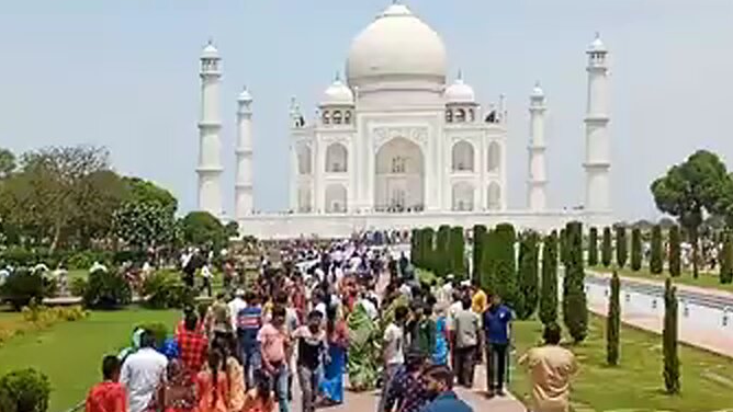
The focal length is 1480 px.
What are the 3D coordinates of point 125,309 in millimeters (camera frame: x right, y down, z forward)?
(-5003, 2154, 30610)

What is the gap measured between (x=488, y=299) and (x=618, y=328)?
2.38 m

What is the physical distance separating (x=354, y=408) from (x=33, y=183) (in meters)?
42.7

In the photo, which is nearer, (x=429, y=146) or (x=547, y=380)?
(x=547, y=380)

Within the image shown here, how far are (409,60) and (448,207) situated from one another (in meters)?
8.18

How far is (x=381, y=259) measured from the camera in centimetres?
4136

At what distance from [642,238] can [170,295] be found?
97.3 ft

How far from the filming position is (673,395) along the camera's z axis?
50.9ft

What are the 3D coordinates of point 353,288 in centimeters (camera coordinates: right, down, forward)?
(-17, 110, 1968)

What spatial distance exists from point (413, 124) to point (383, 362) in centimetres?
6411

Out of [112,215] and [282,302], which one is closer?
[282,302]

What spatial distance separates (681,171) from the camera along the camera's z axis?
74.3 meters

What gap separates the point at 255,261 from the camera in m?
44.5

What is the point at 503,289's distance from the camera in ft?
86.2

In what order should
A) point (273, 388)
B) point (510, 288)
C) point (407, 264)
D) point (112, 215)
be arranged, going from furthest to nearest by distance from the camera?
1. point (112, 215)
2. point (407, 264)
3. point (510, 288)
4. point (273, 388)

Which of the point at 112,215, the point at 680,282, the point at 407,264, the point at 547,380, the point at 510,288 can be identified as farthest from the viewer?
the point at 112,215

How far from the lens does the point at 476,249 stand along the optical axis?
29.7 metres

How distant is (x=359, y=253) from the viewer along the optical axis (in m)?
41.5

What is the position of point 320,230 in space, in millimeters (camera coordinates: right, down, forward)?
(-2292, 1242, 74235)

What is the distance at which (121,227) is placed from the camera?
50.2 meters

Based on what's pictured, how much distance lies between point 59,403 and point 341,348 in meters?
2.90

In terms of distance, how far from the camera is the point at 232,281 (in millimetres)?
31539
